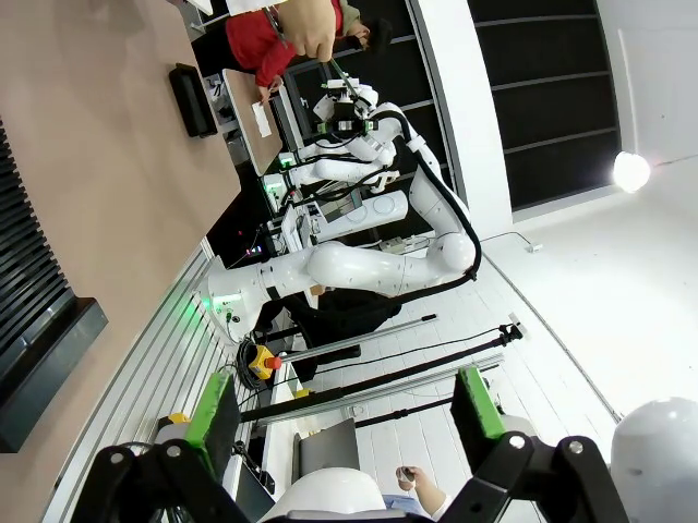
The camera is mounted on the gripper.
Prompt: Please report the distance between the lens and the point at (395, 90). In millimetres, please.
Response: Around 4520 mm

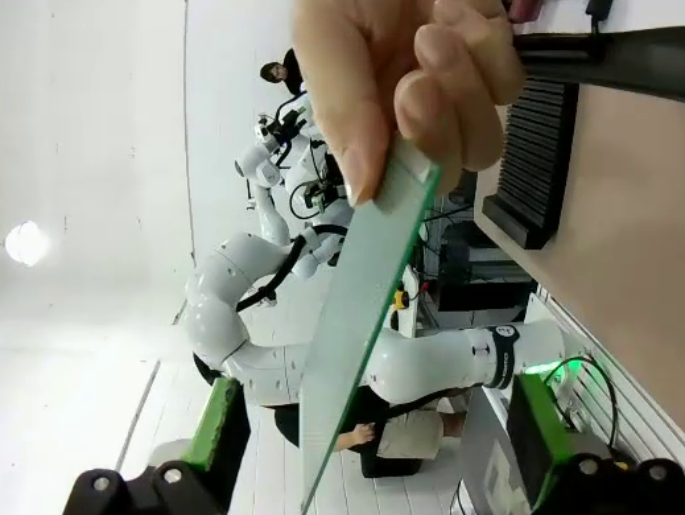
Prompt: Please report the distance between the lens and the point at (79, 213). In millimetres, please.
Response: Around 5008 mm

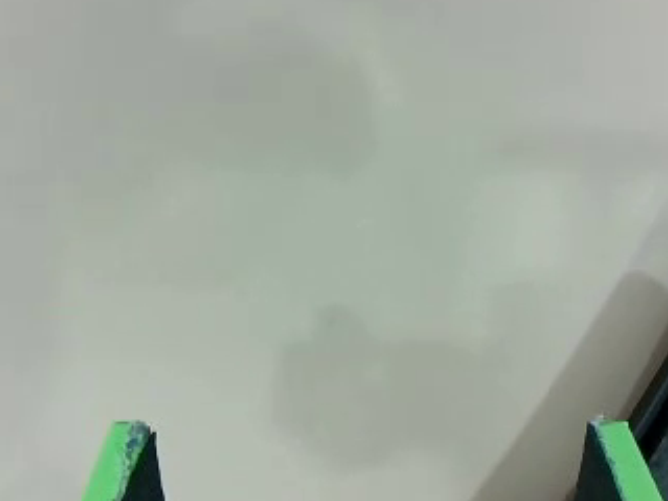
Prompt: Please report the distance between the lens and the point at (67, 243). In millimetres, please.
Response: Around 263 mm

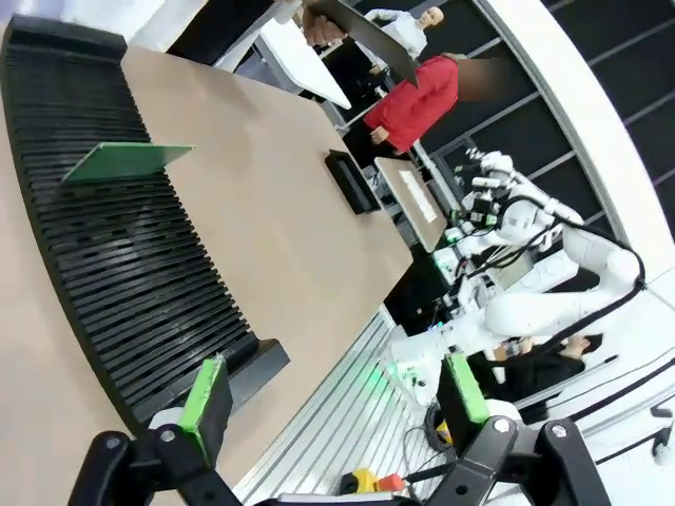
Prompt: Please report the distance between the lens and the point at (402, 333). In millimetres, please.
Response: Around 1120 mm

